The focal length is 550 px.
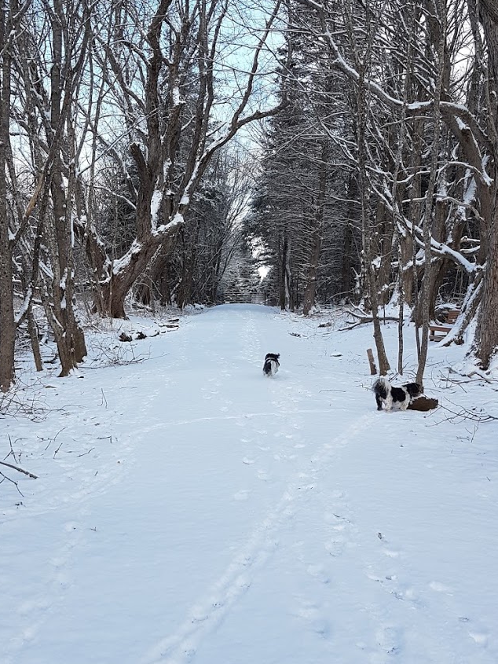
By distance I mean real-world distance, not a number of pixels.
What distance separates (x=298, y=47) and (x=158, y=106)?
4.73 metres

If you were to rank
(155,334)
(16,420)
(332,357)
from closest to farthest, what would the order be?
(16,420) → (332,357) → (155,334)

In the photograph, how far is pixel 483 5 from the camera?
307 inches

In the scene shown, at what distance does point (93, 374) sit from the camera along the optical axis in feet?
33.3

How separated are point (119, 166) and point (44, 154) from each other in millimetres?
7922

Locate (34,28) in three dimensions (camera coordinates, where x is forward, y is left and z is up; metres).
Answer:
(9.69, 3.78, 5.34)

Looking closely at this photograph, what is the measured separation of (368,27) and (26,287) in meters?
7.52

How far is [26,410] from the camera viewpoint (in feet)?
22.3

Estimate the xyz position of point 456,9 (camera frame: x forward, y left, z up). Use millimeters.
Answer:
(10695, -3914, 6096)

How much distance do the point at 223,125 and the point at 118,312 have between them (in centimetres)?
687

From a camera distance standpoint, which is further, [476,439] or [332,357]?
[332,357]

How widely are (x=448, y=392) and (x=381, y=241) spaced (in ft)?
43.5

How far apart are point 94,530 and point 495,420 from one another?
470cm

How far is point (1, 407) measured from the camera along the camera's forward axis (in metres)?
6.90

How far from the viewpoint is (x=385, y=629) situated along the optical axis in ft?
8.38

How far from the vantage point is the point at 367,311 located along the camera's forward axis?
17.4 m

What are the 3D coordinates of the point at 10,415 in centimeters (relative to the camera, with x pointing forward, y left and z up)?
(673, 296, -103)

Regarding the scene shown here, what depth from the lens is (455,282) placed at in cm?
2629

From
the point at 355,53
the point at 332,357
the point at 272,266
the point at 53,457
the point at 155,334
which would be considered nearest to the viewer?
the point at 53,457

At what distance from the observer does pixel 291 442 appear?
5.67 m

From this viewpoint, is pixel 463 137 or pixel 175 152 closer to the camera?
pixel 463 137

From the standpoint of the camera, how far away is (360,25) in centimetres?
1075

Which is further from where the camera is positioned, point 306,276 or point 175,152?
point 306,276
